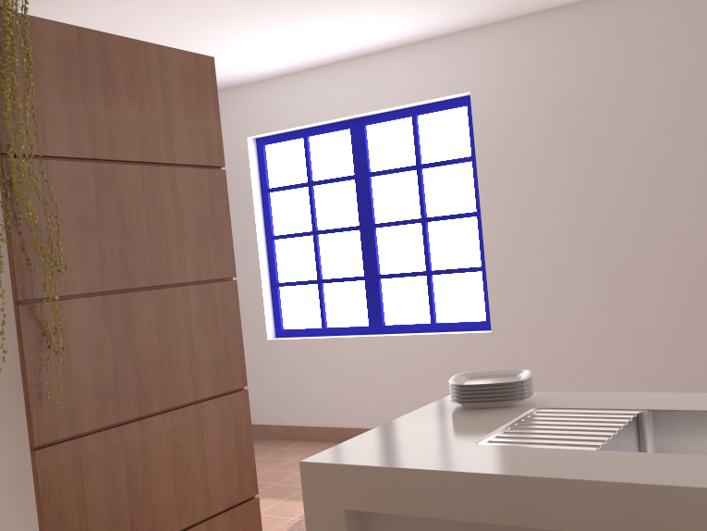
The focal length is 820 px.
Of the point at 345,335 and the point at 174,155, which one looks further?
the point at 345,335

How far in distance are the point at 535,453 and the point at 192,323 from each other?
1452 mm

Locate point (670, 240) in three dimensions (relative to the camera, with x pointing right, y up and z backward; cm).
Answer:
(167, 13, -430)

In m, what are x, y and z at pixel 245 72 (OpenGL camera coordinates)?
(-0.70, 1.25, -5.39)

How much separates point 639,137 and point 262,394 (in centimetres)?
310

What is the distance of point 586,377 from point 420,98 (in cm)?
194

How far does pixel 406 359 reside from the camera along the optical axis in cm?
521

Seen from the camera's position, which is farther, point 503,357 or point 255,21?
point 503,357

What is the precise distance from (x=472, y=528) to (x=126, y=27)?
3.38 m

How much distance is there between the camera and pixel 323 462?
1.78 m

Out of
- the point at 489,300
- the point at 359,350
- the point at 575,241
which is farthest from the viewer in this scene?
the point at 359,350

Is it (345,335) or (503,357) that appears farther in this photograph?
(345,335)

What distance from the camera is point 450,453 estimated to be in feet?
5.72

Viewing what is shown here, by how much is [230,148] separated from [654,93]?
292cm

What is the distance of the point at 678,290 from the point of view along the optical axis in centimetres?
429

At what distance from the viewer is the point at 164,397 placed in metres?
2.65

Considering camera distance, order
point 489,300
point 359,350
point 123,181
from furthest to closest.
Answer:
point 359,350 > point 489,300 > point 123,181

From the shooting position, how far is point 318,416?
5.61 meters

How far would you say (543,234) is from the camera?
15.3 ft

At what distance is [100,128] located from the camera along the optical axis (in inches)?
99.1

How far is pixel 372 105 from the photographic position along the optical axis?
17.2ft

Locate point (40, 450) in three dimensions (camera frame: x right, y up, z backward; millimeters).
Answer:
(-859, -509, -2249)

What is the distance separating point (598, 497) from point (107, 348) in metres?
1.57
